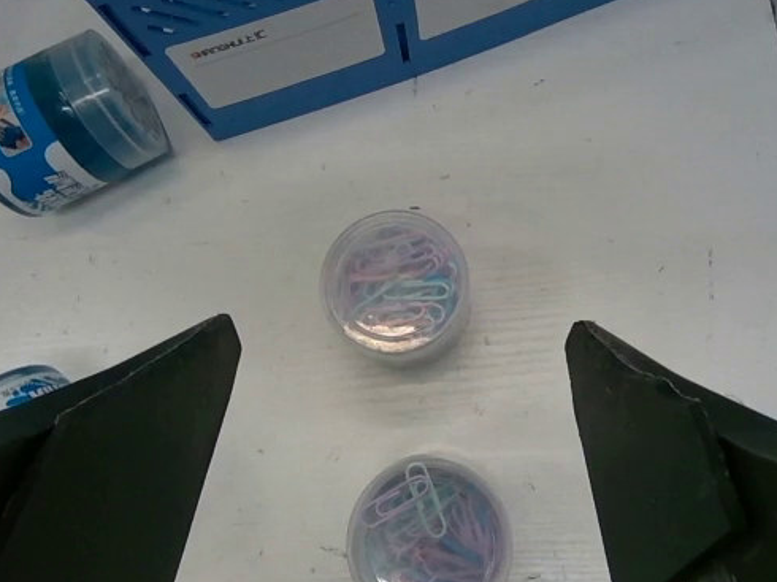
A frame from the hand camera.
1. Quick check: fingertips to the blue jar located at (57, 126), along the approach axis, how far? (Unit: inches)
Roughly 5.3 inches.
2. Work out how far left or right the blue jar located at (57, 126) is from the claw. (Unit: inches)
6.1 inches to the left.
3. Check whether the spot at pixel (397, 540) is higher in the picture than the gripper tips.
No.
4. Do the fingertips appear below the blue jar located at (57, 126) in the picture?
Yes.
